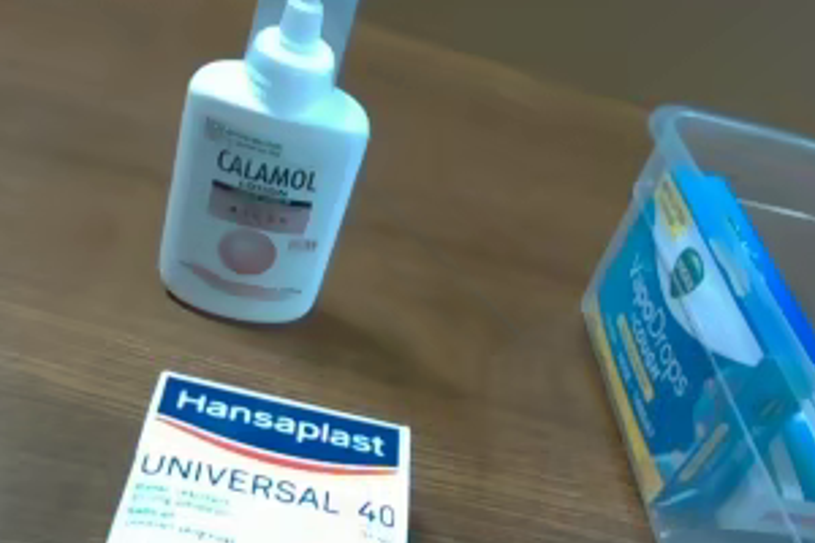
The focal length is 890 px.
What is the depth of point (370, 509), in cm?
25.0
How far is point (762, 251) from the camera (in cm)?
32.6
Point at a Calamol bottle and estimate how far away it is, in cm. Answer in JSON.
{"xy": [273, 128], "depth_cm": 28.7}
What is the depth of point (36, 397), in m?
0.296
